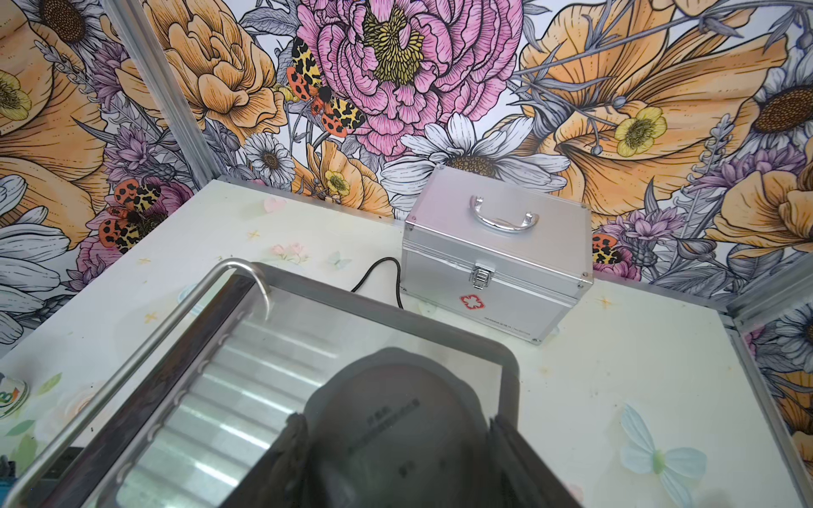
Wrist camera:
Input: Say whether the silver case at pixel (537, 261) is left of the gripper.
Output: No
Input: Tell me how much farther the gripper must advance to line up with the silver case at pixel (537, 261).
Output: ~11.0 inches
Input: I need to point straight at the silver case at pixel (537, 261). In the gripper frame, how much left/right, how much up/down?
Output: Right: 7.2 inches; down: 3.0 inches
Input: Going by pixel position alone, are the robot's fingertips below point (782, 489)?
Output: No
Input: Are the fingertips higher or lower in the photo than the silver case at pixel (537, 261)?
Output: Lower
